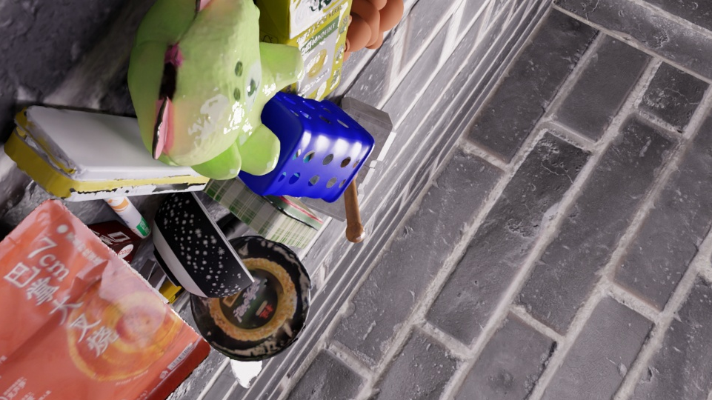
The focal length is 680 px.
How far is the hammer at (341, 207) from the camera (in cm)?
90.4
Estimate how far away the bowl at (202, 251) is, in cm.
66.9
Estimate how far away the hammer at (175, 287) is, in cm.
81.1
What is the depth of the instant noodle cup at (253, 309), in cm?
80.2
